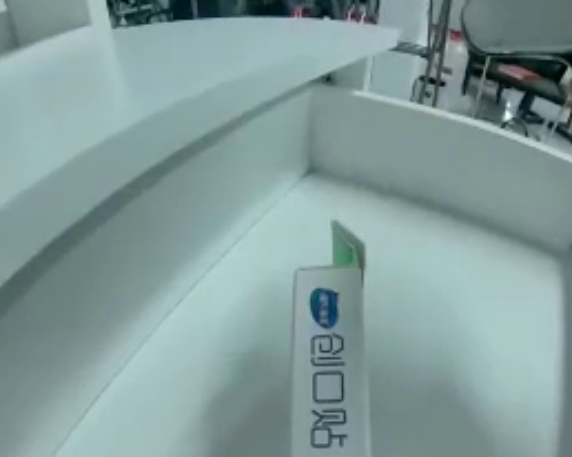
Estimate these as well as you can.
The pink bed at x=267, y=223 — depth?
I don't see the pink bed anywhere in the frame.
How far into the scene is the surface at x=566, y=360, counting from the camera?
16.3 cm
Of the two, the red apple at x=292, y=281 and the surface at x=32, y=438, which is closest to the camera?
I don't see a red apple.
Which has the larger depth value, the surface at x=471, y=196 or the surface at x=69, y=178?
the surface at x=471, y=196
Do you have the open drawer in sight?
yes
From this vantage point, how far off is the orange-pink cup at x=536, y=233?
I can't spot any orange-pink cup.
